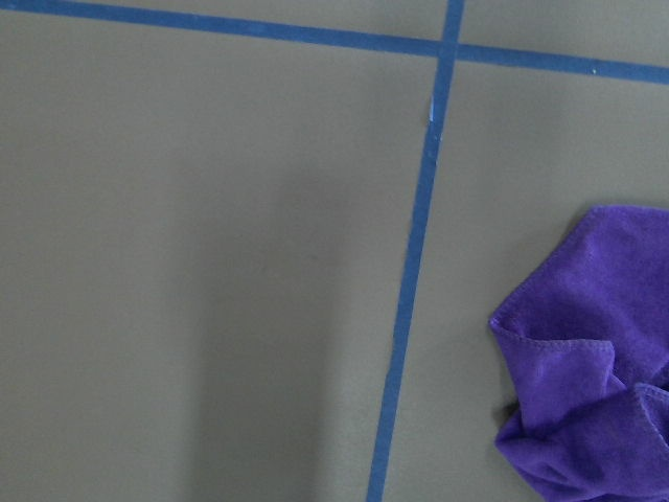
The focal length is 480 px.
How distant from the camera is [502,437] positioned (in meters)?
0.288

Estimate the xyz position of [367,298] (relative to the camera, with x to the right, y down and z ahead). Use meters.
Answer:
(0.020, 0.031, 0.307)

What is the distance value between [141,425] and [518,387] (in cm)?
24.3

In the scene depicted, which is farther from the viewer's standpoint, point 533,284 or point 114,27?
point 114,27

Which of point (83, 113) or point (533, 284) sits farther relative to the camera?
point (83, 113)

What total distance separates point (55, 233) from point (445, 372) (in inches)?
10.74

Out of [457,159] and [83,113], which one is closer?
[457,159]

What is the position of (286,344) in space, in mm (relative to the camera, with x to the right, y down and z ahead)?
(-32, 62, 313)

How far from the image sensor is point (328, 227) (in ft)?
1.007

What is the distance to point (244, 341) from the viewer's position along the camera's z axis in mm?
316

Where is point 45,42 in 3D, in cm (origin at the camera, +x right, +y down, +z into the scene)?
(-19.2, -13.7, 31.9)

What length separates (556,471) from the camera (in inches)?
10.29

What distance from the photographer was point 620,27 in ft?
0.938

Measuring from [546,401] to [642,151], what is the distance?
15.9 cm

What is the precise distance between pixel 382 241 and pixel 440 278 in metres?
0.043

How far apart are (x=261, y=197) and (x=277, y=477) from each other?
0.603ft

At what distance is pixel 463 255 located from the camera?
30.1 cm

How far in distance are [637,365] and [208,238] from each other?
27.1 cm

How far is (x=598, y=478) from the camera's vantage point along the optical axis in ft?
0.832

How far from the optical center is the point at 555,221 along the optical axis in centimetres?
29.6

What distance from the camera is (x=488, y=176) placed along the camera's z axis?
0.297 metres
